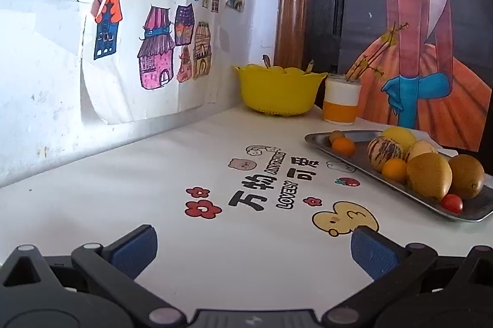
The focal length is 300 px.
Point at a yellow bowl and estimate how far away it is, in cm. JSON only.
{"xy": [271, 91], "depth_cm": 61.2}
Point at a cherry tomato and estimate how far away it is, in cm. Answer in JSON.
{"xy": [453, 203], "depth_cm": 25.6}
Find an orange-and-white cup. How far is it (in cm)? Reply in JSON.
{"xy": [341, 95], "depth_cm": 62.0}
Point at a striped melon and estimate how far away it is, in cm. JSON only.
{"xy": [382, 148], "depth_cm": 35.2}
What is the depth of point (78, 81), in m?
0.255
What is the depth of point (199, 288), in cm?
15.8
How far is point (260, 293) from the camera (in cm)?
16.1
